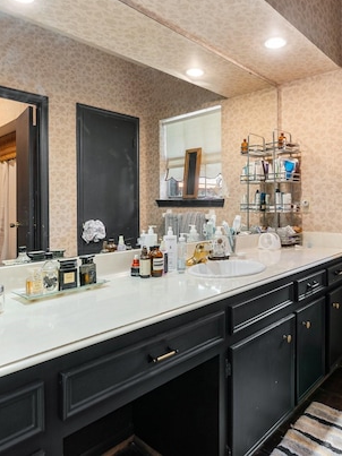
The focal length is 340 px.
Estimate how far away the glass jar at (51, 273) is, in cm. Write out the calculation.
Edges: (49, 257), (50, 292)
Physical size ≈ 13.3 cm
Size in pixels = √((50 - 49)² + (292 - 257)²) = 35 px
Depth = focal length · physical size / size in pixels = 340 · 13.3 / 35 = 129.2 cm
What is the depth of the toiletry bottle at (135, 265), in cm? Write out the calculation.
Edges: (135, 255), (135, 276)
Physical size ≈ 10.2 cm
Size in pixels = 276 - 255 = 21 px
Depth = focal length · physical size / size in pixels = 340 · 10.2 / 21 = 165.1 cm
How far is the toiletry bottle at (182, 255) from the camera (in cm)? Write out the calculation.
Edges: (182, 233), (181, 272)
Physical size ≈ 20.1 cm
Size in pixels = √((182 - 181)² + (272 - 233)²) = 39 px
Depth = focal length · physical size / size in pixels = 340 · 20.1 / 39 = 175.2 cm
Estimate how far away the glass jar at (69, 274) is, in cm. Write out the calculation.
Edges: (67, 259), (68, 289)
Physical size ≈ 11.9 cm
Size in pixels = √((68 - 67)² + (289 - 259)²) = 30 px
Depth = focal length · physical size / size in pixels = 340 · 11.9 / 30 = 134.9 cm
